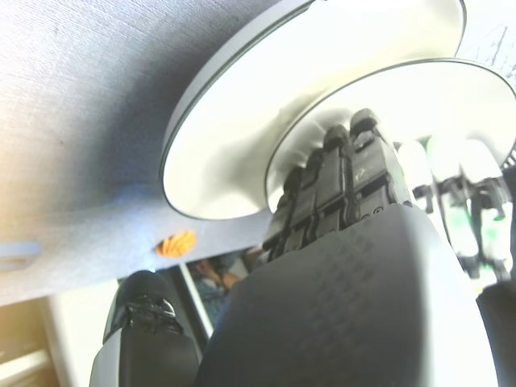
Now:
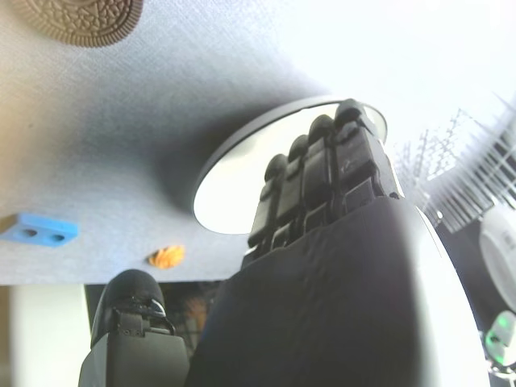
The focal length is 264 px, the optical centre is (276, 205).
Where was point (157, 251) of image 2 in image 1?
[162, 241]
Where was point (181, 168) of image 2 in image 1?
[141, 150]
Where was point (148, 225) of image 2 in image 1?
[135, 221]
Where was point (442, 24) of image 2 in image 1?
out of view
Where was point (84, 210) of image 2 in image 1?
[34, 226]
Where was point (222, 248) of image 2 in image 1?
[241, 222]
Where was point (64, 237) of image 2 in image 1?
[25, 259]
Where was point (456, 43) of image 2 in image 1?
out of view
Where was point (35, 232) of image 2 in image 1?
out of view
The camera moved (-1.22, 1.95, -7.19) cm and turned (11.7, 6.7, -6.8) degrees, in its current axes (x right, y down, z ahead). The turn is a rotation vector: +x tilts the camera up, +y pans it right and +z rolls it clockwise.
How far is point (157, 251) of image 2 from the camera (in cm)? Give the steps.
In image 1: (162, 241)
Lens distortion: small
Without the rotation = (162, 241) rotated by (-11.7, -6.7, 6.8) degrees = (109, 285)
Parallax in x = 109 − 157 = -48 px
Pixels from centre = 109 − 276 = -167 px
Depth = (focal length × move right − pixels from centre × move ahead) ÷ parallax = (264 × (-1.22) − (-167) × (-7.19)) ÷ (-48) = (-322.08 − 1200.73) ÷ (-48) = -1522.81 ÷ (-48) = 31.7 cm
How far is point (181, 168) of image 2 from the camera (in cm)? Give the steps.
In image 1: (141, 150)
Lens distortion: small
Without the rotation = (141, 150) rotated by (-11.7, -6.7, 6.8) degrees = (109, 185)
Parallax in x = 109 − 181 = -72 px
Pixels from centre = 109 − 276 = -167 px
Depth = (focal length × move right − pixels from centre × move ahead) ÷ parallax = (264 × (-1.22) − (-167) × (-7.19)) ÷ (-72) = (-322.08 − 1200.73) ÷ (-72) = -1522.81 ÷ (-72) = 21.2 cm
